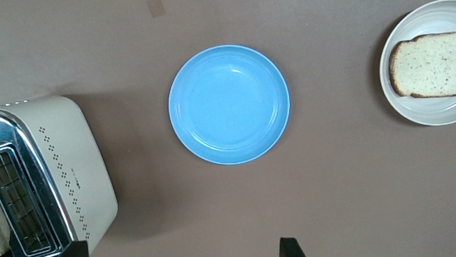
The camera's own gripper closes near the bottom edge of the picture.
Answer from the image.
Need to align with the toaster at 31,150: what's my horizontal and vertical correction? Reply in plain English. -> Go 204 mm to the left and 11 mm up.
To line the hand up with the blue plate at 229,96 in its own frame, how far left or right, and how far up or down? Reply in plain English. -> In the end effector's frame, pointing the fingers straight at the blue plate at 229,96 calls for a shift of 48 mm to the right and 76 mm up.
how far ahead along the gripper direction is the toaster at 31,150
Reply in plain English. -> The toaster at 31,150 is 227 mm ahead.
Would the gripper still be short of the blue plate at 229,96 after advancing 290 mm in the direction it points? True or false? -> true
